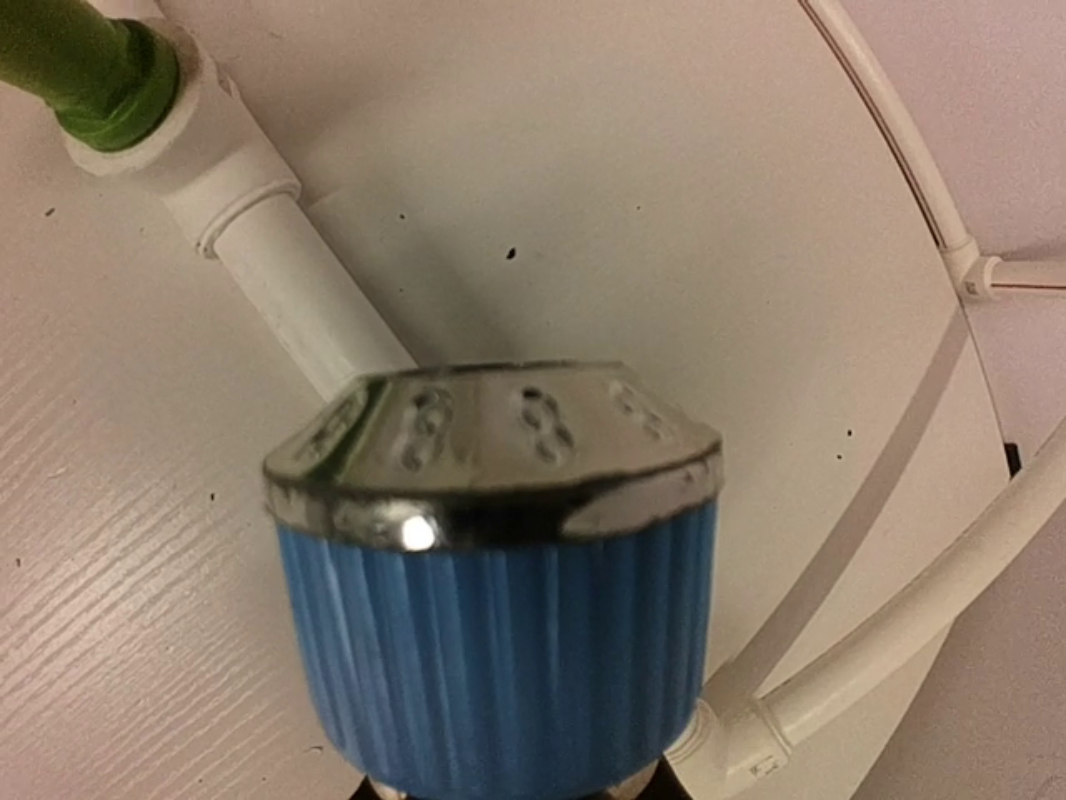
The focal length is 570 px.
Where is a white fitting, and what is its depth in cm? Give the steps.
Pixel: (323, 320)
Edge pixels: (271, 331), (348, 274)
Size in pixels = √((348 − 271)² + (331 − 274)²) = 96 px
True size ≈ 2.5 cm
Depth = focal length × true size / size in pixels = 570 × 2.5 / 96 = 14.8 cm
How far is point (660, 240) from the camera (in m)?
0.20
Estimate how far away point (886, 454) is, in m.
0.26
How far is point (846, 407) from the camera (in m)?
0.25
